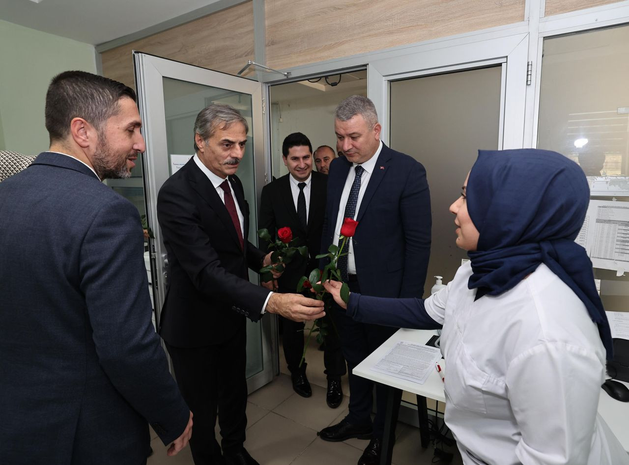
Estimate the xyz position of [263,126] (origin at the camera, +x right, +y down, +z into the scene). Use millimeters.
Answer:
(-365, -759, 2699)

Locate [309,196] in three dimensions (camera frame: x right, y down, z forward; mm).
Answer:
(-33, -255, 2633)

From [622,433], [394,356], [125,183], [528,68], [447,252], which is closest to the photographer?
[622,433]

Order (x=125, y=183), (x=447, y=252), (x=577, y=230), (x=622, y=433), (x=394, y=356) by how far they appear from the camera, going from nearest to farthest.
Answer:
(x=577, y=230), (x=622, y=433), (x=394, y=356), (x=447, y=252), (x=125, y=183)

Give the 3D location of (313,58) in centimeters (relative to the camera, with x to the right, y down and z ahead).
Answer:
(-1, -112, 242)

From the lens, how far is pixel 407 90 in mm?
2193

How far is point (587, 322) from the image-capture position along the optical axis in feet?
2.53

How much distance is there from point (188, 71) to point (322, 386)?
2278 millimetres

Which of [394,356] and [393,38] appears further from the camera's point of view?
[393,38]

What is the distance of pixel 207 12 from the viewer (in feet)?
9.07

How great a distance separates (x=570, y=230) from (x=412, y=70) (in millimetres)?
1576

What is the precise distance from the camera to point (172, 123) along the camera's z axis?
2.12 metres

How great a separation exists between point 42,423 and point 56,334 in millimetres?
220

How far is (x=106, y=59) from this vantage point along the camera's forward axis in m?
3.51

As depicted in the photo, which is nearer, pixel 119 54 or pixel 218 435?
pixel 218 435

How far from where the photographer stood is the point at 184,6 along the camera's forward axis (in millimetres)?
2781

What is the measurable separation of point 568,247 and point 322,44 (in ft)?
6.71

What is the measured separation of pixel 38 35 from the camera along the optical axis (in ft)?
10.7

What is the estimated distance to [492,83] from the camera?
195 cm

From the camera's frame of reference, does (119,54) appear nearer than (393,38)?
No

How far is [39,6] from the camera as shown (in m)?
2.78

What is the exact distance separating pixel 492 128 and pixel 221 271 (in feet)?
5.11

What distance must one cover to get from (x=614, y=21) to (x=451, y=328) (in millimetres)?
1626
